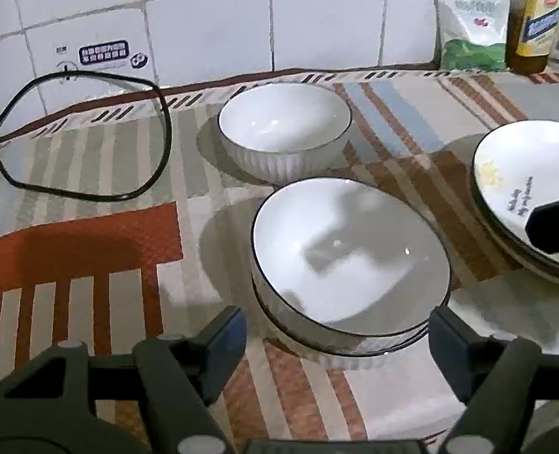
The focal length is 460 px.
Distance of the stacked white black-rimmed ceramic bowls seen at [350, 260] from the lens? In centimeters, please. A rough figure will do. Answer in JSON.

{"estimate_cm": 28}

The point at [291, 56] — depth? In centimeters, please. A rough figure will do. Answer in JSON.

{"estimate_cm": 56}

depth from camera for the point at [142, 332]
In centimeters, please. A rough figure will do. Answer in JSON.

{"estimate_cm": 31}

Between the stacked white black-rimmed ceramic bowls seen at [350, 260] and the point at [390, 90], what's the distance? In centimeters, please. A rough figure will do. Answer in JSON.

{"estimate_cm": 33}

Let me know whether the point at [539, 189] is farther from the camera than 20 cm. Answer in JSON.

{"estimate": true}

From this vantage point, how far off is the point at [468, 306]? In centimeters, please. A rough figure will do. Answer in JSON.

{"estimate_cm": 31}

